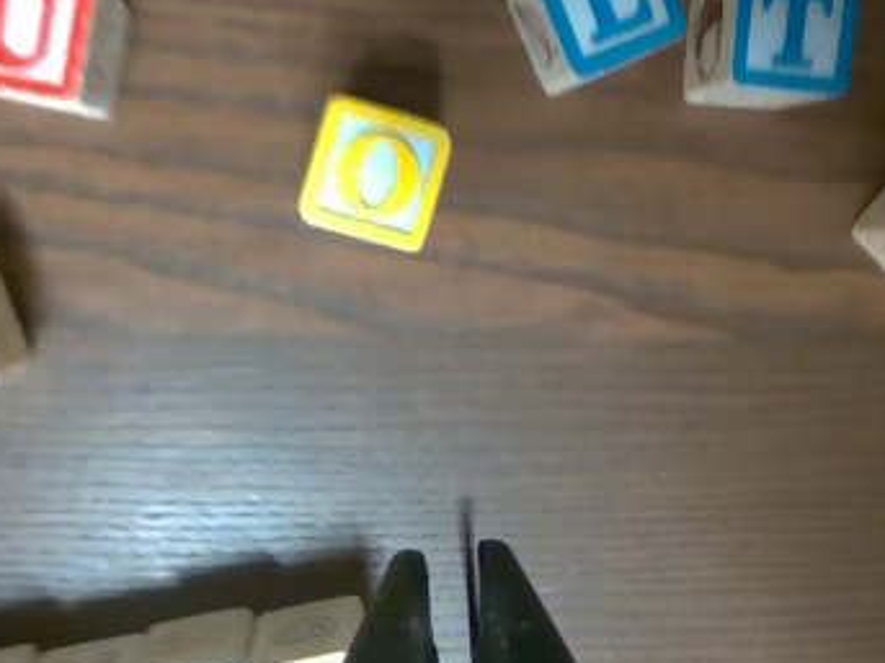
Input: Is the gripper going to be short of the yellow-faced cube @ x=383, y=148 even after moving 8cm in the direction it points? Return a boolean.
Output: true
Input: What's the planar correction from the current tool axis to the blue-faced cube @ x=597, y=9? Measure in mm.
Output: It's 38mm to the right and 55mm up.
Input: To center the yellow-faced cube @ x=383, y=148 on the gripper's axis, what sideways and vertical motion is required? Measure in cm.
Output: You'd move 1.2cm to the left and 2.6cm up.
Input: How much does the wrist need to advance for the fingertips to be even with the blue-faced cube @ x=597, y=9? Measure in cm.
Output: I'd say 13.4cm.
